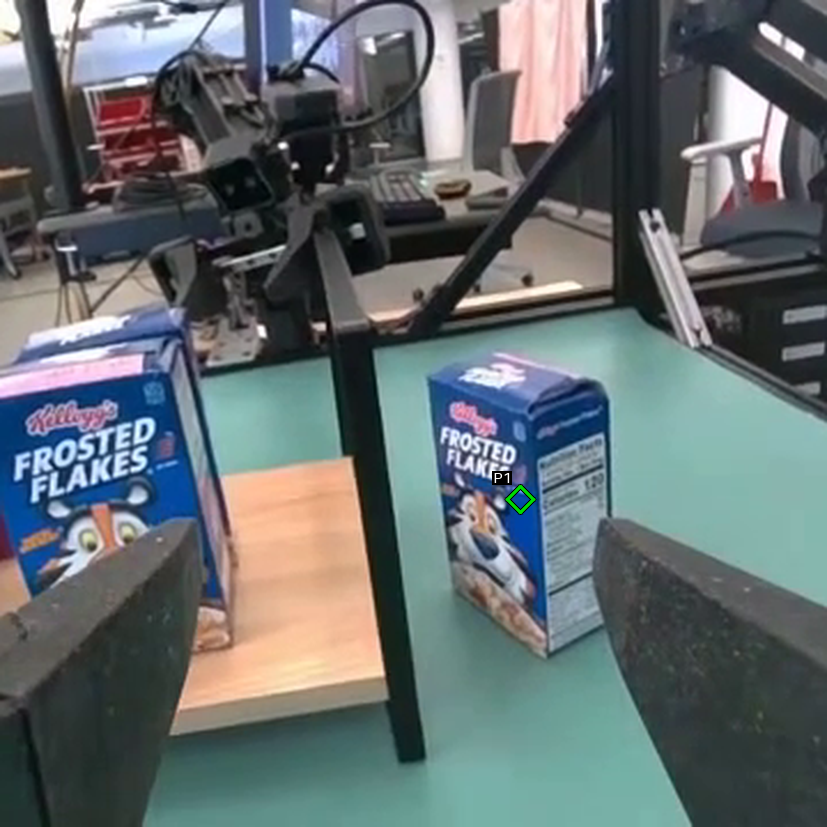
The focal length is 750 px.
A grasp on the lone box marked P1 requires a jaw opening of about 3.2 inches.
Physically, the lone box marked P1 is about 5.2 inches in length.
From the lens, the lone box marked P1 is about 12.6 inches away.
